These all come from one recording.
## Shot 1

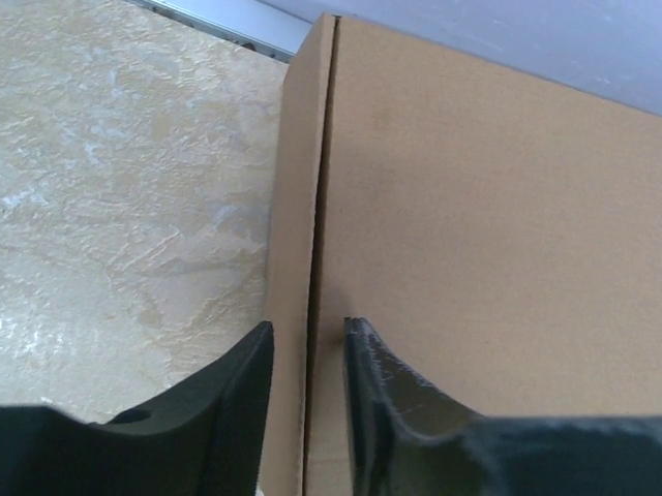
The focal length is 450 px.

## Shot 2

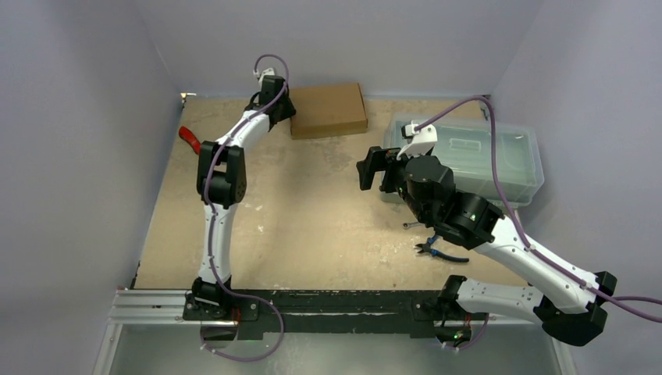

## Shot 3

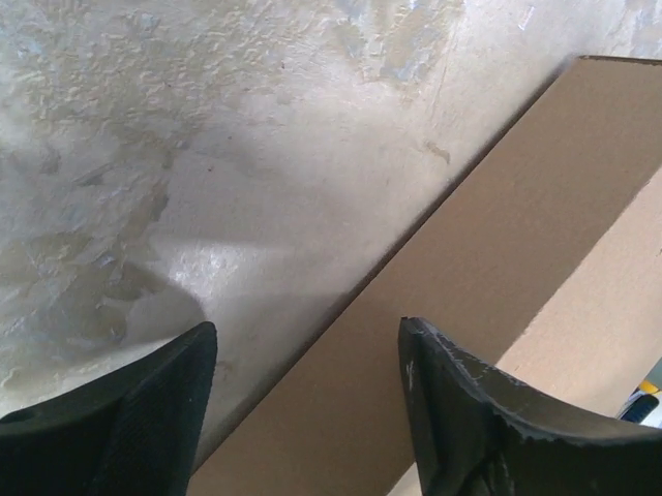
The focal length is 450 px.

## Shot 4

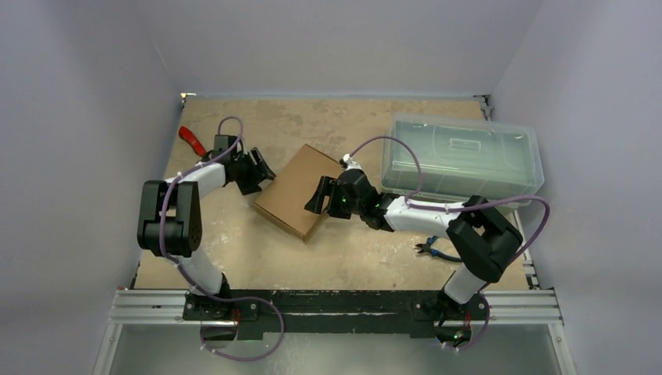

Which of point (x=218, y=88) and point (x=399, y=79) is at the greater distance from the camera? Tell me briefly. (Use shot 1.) Looks like point (x=218, y=88).
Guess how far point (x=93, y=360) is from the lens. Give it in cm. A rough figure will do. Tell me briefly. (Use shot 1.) Its depth is about 18 centimetres.
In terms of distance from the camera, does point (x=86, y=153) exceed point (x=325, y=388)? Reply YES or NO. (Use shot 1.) YES.
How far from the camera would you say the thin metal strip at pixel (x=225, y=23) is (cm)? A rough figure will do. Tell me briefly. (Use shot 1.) 21 centimetres.
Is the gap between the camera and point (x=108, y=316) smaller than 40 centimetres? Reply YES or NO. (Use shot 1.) YES.
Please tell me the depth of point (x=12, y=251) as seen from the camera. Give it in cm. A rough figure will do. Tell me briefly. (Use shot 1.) Estimated at 17 centimetres.
